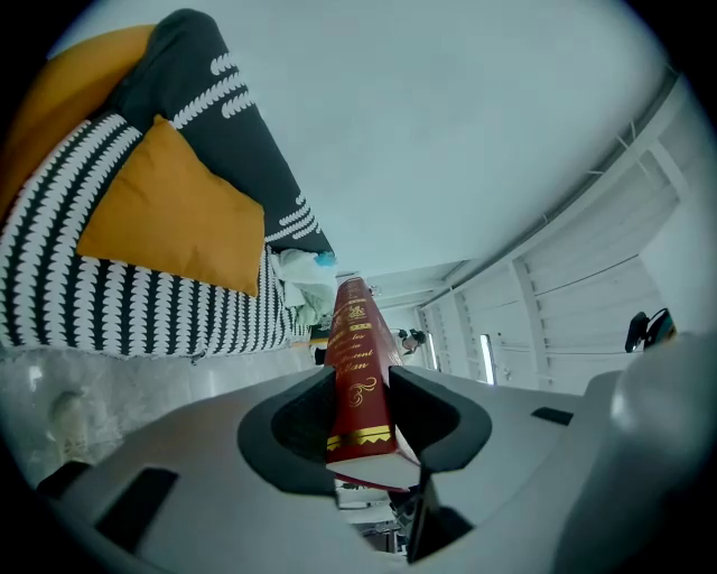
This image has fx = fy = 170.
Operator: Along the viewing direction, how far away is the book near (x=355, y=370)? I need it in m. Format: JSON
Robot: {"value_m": 0.100}
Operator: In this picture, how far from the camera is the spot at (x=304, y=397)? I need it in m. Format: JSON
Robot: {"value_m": 0.065}
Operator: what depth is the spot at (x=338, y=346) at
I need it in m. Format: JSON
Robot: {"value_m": 0.116}
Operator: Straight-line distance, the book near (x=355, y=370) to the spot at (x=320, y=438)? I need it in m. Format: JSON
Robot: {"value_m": 0.045}
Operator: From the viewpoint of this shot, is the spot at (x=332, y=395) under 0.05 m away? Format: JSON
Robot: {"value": false}
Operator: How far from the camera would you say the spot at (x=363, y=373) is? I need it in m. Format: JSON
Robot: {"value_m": 0.098}
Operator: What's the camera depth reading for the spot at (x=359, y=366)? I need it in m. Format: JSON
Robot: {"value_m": 0.101}
